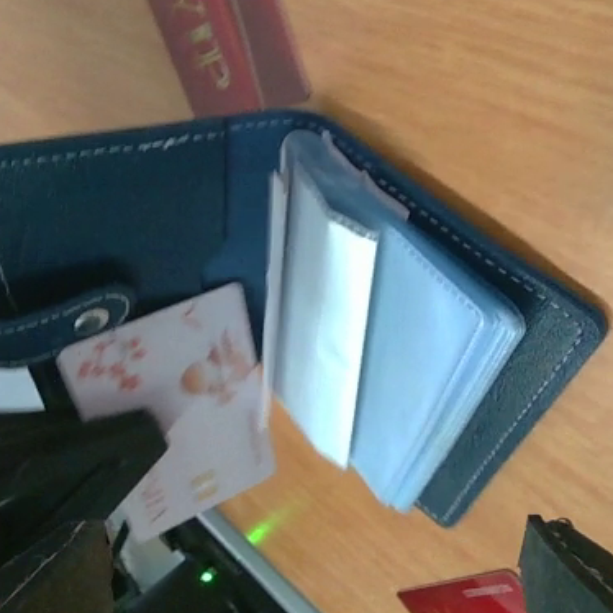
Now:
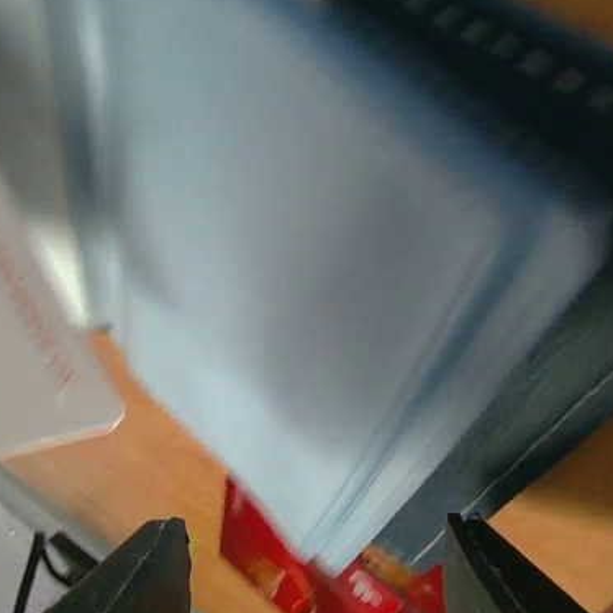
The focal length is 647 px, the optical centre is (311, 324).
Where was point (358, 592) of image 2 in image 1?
out of view
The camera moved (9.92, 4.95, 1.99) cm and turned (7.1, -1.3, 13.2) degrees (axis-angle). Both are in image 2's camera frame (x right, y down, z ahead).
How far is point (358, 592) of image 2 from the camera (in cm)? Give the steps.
In image 1: out of view, so can't triangulate
Estimated depth ≈ 16.0 cm
